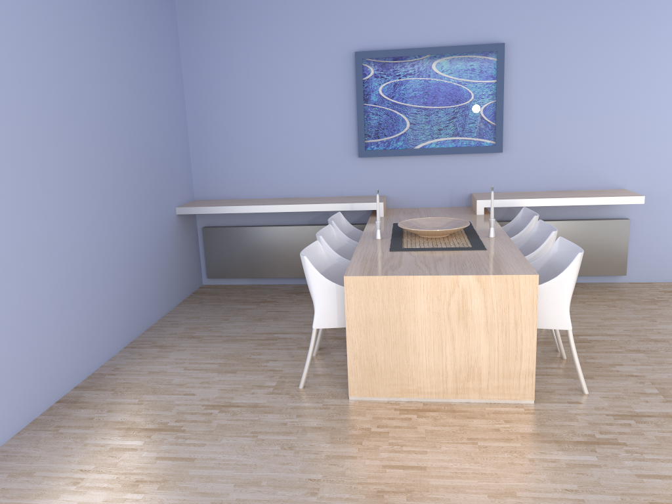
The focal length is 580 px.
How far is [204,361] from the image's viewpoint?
3874mm

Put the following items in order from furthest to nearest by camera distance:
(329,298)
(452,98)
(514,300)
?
(452,98) → (329,298) → (514,300)

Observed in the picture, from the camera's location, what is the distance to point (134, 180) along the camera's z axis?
437cm

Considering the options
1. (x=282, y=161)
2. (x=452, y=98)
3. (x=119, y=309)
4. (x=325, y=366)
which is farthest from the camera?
(x=282, y=161)

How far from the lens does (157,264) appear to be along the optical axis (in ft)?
15.6

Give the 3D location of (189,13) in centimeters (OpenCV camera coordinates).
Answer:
(-130, -212, 518)

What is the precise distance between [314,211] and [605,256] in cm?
262

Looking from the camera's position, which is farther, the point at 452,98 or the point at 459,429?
the point at 452,98

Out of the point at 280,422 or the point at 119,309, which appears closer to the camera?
the point at 280,422

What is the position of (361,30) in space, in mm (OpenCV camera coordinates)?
(218, -1912, 5023)

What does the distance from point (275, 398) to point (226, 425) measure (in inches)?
14.3

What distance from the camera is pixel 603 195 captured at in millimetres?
4699

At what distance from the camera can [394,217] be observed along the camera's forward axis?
4.85m

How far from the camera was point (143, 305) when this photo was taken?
4.49 meters

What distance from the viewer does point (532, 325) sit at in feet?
9.94

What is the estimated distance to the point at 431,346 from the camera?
10.3ft

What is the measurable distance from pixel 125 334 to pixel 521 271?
279 cm

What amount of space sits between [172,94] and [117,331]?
7.16 ft

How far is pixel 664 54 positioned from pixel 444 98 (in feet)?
5.89

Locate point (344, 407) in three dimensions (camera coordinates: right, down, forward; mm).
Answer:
(48, 850, 3173)

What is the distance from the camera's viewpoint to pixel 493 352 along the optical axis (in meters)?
3.09

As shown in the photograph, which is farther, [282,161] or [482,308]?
[282,161]

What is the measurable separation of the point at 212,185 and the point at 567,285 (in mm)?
3492
